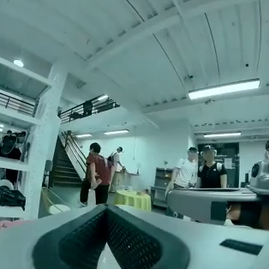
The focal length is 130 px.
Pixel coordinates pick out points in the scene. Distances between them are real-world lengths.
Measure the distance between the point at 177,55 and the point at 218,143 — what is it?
3559 mm

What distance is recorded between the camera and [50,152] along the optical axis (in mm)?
2848

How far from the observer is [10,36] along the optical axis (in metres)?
1.07

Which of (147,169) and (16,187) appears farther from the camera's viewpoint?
(147,169)

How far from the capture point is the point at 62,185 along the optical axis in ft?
10.57

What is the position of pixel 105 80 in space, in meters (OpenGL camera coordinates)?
(-0.543, 1.087, -2.460)

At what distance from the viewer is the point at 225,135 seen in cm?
389.4

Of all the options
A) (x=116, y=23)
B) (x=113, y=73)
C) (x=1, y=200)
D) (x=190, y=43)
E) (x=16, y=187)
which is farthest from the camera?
(x=113, y=73)

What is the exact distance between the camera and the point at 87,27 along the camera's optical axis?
1.44 metres

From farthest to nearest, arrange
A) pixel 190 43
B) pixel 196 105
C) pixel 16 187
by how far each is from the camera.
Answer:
pixel 196 105, pixel 190 43, pixel 16 187

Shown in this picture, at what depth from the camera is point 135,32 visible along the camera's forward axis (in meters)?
1.47

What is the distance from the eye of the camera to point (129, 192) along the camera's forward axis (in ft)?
6.96

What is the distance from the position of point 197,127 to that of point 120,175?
2.94 meters

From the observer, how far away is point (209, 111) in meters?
3.32

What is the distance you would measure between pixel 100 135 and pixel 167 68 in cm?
350.9

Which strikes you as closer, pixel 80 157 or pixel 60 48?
pixel 60 48

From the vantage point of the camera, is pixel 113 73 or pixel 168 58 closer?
pixel 168 58

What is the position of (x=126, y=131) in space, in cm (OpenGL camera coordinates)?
(-27.3, 10.5, -446.3)

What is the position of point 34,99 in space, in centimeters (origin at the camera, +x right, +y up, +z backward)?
(-127.5, 48.3, -134.5)

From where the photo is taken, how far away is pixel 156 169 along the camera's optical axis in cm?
374.8

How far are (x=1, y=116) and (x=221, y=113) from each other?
14.458ft

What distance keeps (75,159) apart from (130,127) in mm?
2257

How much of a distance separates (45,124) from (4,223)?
3.024ft
